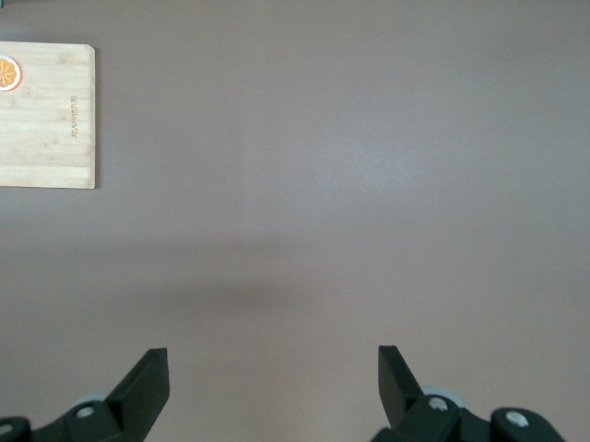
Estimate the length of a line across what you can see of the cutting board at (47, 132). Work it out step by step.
Physical span ≈ 23.7 cm
Endpoints: (47, 43), (47, 187)
Span in the image = 187 - 43 = 144 px
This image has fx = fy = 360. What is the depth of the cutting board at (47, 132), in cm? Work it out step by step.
Distance from the camera = focal length * physical span / span in the image = 360 * 23.7 / 144 = 59.2 cm
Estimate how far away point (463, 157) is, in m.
0.597
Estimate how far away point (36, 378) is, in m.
0.644
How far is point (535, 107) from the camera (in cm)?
58.7
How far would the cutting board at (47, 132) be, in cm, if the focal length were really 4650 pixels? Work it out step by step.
Distance from the camera = focal length * physical span / span in the image = 4650 * 23.7 / 144 = 765.3 cm
